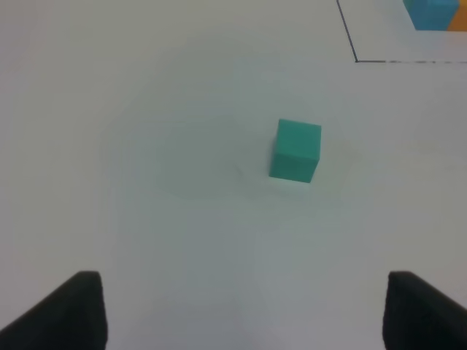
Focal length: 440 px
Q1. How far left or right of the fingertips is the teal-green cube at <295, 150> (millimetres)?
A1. Right by 49 millimetres

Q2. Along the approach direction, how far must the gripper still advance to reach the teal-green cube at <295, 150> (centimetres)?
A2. 26.2 centimetres

